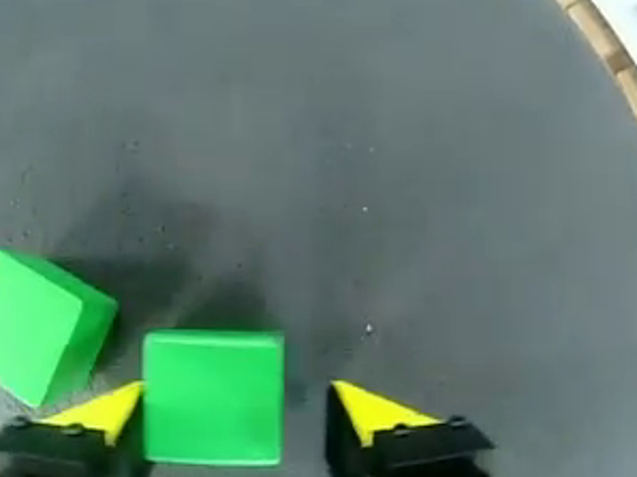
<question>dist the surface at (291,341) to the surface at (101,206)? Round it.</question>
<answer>Close to 6 centimetres.</answer>
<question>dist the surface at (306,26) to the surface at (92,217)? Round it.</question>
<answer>Close to 9 centimetres.</answer>
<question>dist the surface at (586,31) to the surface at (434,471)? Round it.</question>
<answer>Close to 135 centimetres.</answer>
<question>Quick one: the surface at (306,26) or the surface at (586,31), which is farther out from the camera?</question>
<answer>The surface at (586,31) lies farther out.</answer>
